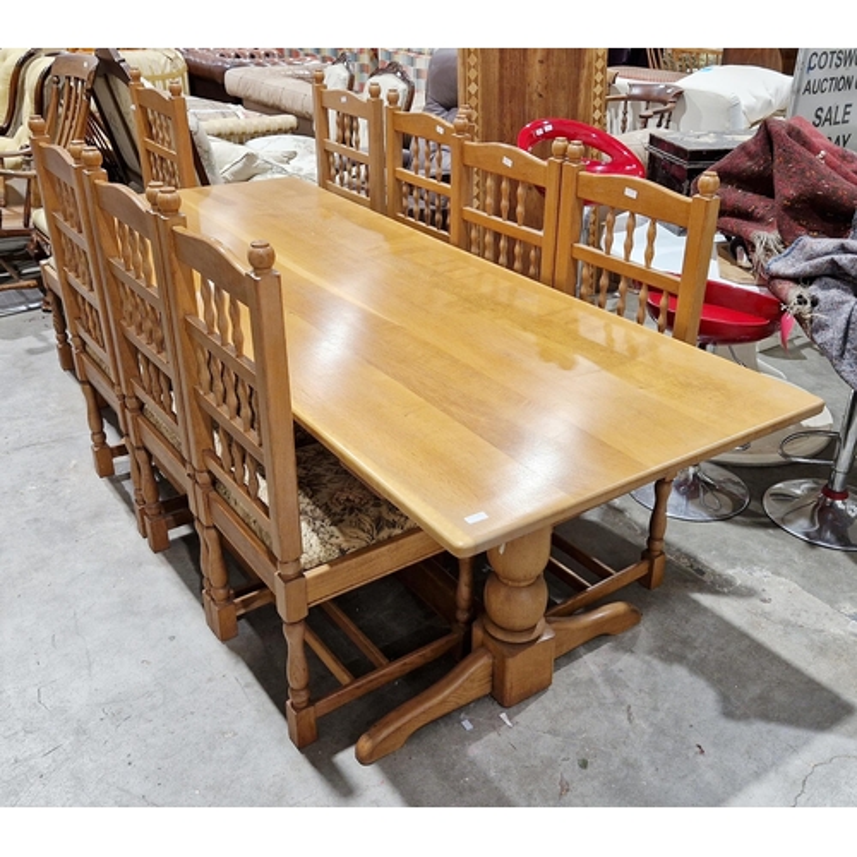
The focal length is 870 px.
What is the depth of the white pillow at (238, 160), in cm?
361.9
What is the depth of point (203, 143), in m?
3.377
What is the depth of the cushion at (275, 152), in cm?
426.2
